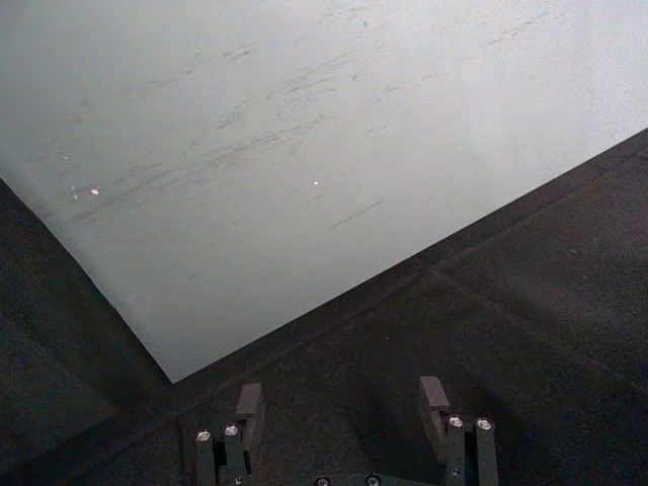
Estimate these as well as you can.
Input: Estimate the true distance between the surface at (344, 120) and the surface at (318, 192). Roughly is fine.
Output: 13 cm
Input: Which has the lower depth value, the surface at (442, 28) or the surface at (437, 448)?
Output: the surface at (437, 448)
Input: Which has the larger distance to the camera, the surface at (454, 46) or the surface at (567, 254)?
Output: the surface at (454, 46)
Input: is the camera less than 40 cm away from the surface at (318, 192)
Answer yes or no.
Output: no
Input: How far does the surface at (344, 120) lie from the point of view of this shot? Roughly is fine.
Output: 70 cm
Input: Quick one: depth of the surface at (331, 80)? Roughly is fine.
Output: 67 cm
